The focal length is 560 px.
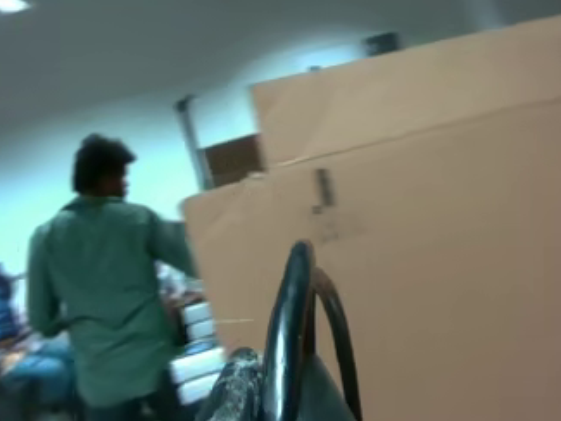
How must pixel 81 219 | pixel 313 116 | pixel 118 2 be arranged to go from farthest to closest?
pixel 118 2 → pixel 81 219 → pixel 313 116

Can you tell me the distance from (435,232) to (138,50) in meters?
2.96

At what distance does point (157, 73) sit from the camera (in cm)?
351.0

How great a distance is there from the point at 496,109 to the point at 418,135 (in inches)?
5.97

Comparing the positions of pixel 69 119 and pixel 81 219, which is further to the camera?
pixel 69 119

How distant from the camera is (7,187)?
11.738ft

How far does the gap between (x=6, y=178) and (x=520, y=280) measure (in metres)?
3.38

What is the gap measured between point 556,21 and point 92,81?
3.08 m

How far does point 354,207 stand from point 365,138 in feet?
0.40

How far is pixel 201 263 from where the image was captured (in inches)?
37.89

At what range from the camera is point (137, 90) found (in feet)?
11.54

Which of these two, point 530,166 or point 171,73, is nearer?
point 530,166

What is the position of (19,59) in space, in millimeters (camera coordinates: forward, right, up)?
(3492, -1643, 955)

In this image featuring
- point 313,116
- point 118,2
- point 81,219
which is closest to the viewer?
point 313,116

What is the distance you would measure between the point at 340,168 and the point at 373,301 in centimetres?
24.0

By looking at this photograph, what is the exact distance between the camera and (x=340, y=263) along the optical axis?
980 millimetres

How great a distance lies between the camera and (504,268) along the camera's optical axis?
3.297 ft

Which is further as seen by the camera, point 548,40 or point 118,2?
point 118,2

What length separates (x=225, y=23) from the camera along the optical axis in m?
3.47

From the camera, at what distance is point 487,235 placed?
1.00 metres

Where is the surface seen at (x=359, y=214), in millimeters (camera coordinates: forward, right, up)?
(976, 139, -6)

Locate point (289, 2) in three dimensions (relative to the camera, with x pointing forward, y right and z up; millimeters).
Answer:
(3456, 56, 1314)

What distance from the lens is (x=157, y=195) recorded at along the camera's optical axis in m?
3.58
